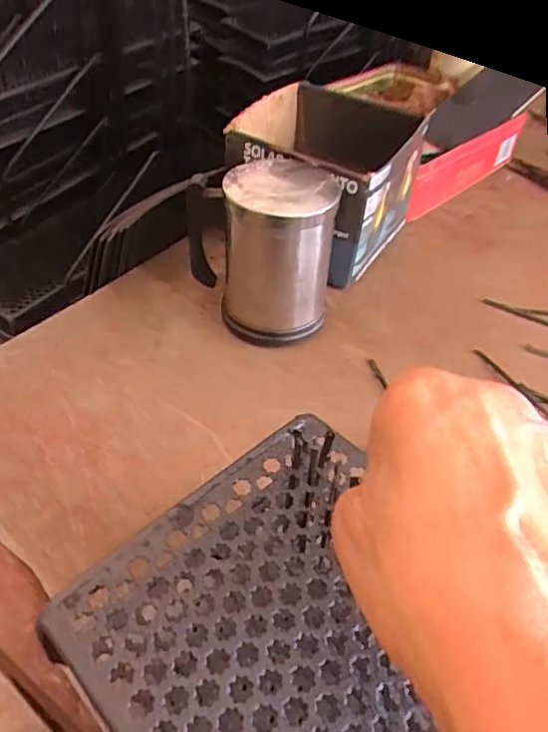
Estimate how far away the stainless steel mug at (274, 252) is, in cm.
43.7
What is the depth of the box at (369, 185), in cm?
51.2
